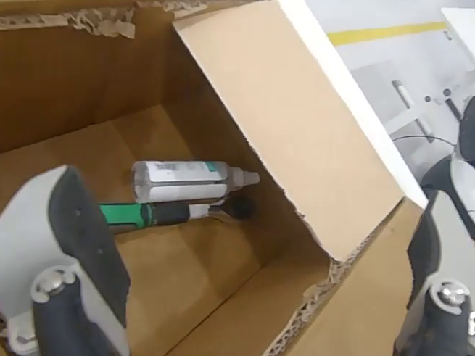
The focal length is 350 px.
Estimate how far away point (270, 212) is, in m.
0.39
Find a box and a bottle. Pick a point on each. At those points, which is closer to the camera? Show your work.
Box: at (20, 9), depth ~ 17.9 cm
Bottle: at (188, 179), depth ~ 32.8 cm
Comparison: 17.9 < 32.8
Answer: box
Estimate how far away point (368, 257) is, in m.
0.25
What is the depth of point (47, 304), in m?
0.07
